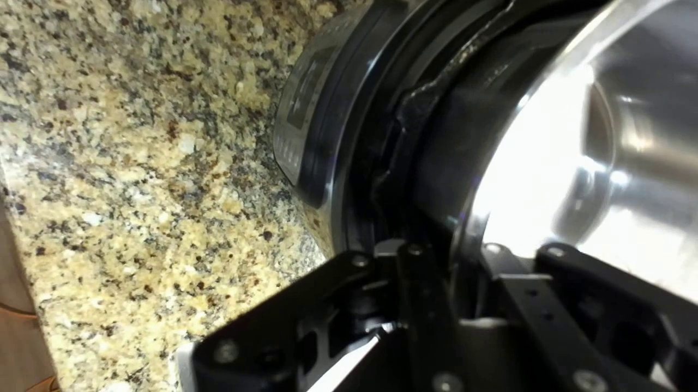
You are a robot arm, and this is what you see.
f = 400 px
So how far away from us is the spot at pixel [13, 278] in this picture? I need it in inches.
The camera sees the spot at pixel [13, 278] at a depth of 40.0 in.
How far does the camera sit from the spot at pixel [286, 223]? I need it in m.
Seen from the camera, the spot at pixel [286, 223] lies at a depth of 0.367 m.
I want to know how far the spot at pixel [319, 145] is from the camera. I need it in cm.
The camera is separated from the spot at pixel [319, 145] by 18.0 cm.
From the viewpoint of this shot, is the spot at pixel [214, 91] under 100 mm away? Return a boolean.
False
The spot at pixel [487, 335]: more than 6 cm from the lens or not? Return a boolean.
True
